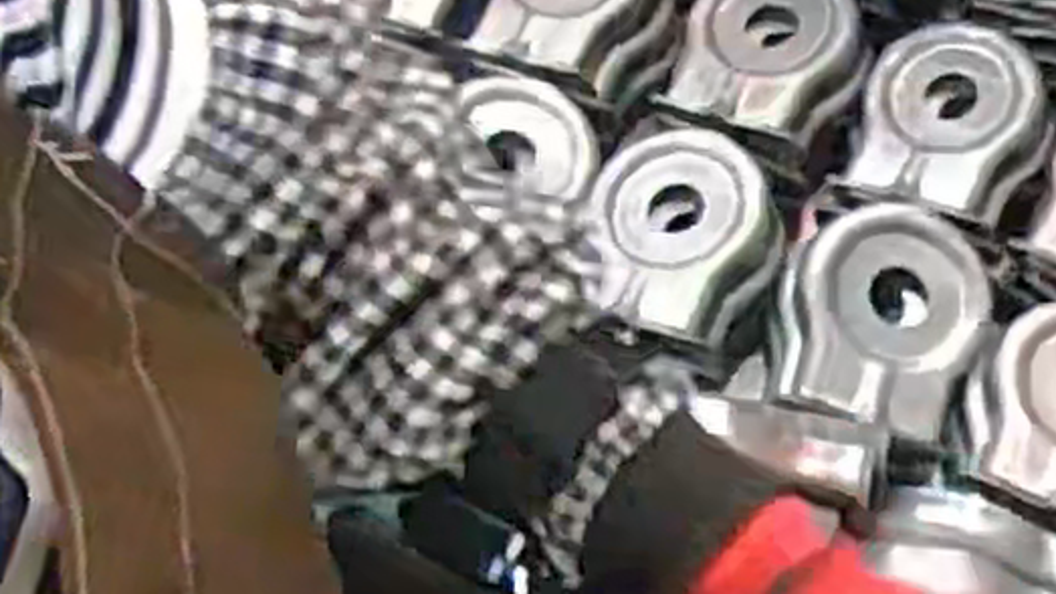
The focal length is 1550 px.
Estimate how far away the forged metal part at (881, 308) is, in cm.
80.2
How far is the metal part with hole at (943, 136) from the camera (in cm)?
85.4
